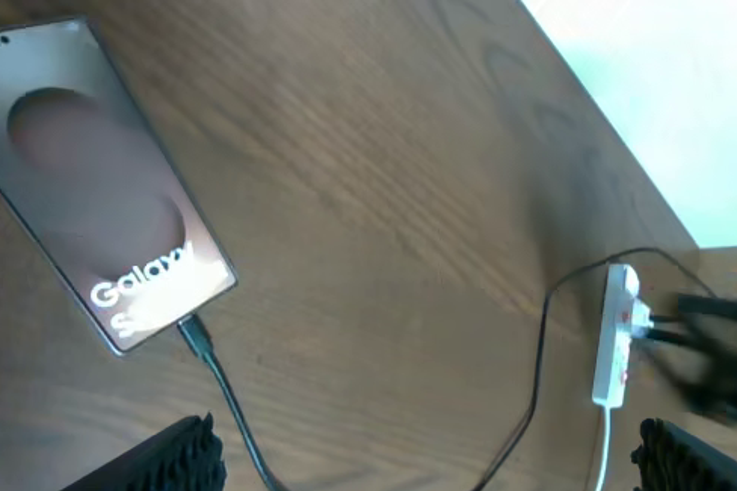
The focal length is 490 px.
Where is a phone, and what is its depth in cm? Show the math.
Location: (52, 129)
Endpoints: (14, 211), (150, 129)
Apparent size = √((150 - 14)² + (211 - 129)²) = 159 px
Physical size ≈ 7.8 cm
Depth = focal length · physical size / apparent size = 490 · 7.8 / 159 = 24.0 cm
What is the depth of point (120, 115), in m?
0.268
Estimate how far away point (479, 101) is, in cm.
51.6
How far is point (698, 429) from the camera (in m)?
1.028
